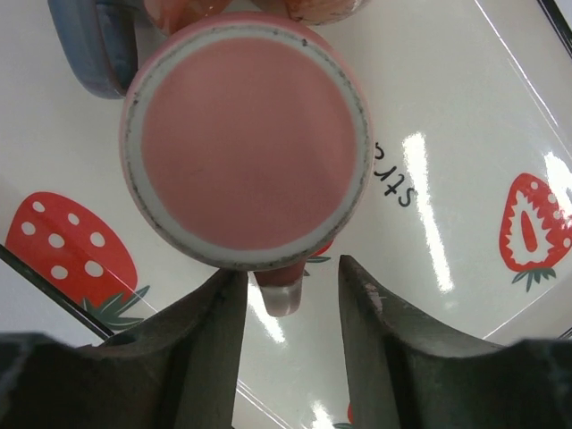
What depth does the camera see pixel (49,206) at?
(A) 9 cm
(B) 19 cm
B
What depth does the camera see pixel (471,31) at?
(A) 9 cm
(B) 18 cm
B
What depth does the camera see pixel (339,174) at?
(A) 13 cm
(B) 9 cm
B
